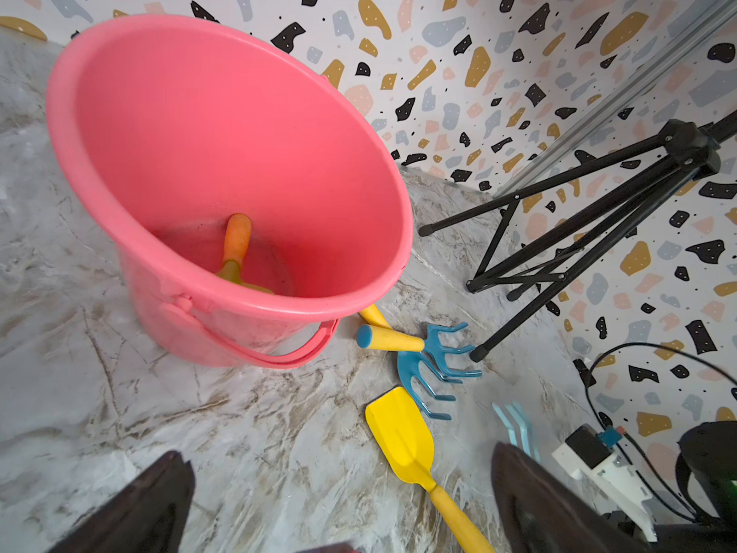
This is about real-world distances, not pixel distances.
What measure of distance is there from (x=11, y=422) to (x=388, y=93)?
579 mm

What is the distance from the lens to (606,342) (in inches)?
26.86

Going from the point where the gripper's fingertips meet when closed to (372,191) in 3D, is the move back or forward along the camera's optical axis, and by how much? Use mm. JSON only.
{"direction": "forward", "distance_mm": 169}

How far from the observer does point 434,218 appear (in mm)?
609

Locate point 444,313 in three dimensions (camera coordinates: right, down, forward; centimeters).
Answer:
(11.7, 5.5, 49.7)

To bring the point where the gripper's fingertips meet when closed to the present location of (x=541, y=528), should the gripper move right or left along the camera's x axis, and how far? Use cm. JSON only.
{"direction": "right", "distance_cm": 4.8}

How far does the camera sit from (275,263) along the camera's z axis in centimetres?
35.3

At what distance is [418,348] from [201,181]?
0.301m

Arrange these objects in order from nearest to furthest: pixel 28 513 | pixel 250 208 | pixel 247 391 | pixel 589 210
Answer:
pixel 28 513 → pixel 247 391 → pixel 250 208 → pixel 589 210

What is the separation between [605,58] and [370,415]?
70.0 centimetres

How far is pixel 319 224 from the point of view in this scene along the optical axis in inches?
12.17

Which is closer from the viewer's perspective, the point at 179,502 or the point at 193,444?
the point at 179,502

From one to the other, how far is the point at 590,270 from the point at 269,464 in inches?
29.10

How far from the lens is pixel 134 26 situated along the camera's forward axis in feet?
0.549

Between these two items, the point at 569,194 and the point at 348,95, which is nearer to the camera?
the point at 348,95

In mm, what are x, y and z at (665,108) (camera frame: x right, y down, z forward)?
(547, -291, 637)

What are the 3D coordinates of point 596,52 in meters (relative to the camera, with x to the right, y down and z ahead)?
(0.386, -0.358, 0.580)

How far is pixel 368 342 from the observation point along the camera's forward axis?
33.6 centimetres

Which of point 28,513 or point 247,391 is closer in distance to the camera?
point 28,513

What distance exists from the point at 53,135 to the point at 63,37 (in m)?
0.376

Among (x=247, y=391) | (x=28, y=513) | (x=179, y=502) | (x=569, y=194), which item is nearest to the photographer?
(x=179, y=502)

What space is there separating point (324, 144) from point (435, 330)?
0.937ft

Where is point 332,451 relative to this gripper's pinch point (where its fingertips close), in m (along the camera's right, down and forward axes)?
(-0.029, 0.109, 0.207)

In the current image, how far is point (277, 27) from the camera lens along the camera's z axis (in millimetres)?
405

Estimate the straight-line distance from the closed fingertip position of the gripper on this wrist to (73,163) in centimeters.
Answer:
15.0

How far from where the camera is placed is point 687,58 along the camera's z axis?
614mm

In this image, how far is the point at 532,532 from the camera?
0.081m
